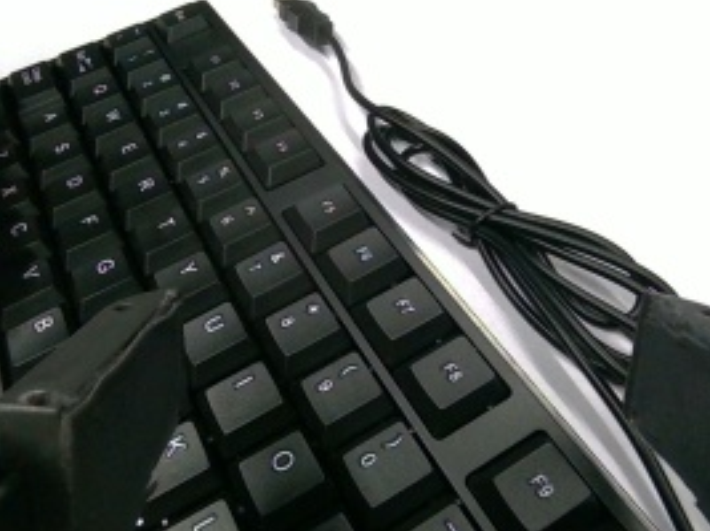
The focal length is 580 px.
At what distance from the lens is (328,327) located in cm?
13.2

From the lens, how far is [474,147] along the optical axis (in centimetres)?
19.8

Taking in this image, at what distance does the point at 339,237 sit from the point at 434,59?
11.5 centimetres

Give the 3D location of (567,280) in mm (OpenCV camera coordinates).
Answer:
(58, 4, 158)

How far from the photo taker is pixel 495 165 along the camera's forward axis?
191 mm

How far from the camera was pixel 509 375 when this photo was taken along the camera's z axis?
0.407ft

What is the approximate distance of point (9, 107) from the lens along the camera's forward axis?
8.17 inches

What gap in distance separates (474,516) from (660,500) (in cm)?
4.4

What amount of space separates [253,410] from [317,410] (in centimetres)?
1.4

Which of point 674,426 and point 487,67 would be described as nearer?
point 674,426

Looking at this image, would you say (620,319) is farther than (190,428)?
Yes

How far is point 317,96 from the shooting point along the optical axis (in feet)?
0.729

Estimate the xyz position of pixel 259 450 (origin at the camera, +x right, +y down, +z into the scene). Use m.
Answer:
(-0.020, 0.038, 0.117)

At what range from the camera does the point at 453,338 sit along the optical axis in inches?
5.12

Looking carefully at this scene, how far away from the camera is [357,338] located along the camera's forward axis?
0.441ft

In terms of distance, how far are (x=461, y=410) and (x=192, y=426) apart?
57mm

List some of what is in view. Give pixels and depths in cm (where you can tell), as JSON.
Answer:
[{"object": "USB plug", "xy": [293, 11], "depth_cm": 24.5}, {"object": "cable", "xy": [530, 253]}]

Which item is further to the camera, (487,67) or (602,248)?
(487,67)
